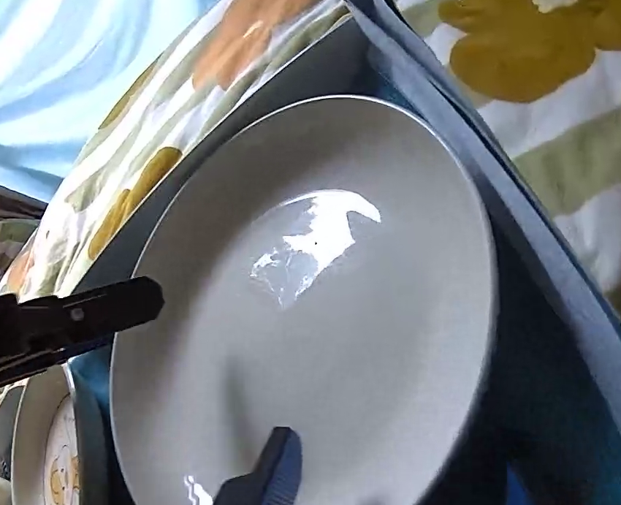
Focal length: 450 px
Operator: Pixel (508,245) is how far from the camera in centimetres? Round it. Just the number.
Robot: 12
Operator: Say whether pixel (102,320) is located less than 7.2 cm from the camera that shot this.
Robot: no
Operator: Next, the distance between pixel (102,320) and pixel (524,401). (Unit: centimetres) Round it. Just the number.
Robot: 14
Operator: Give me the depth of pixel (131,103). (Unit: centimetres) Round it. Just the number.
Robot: 95
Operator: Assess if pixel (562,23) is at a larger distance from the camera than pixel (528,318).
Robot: yes
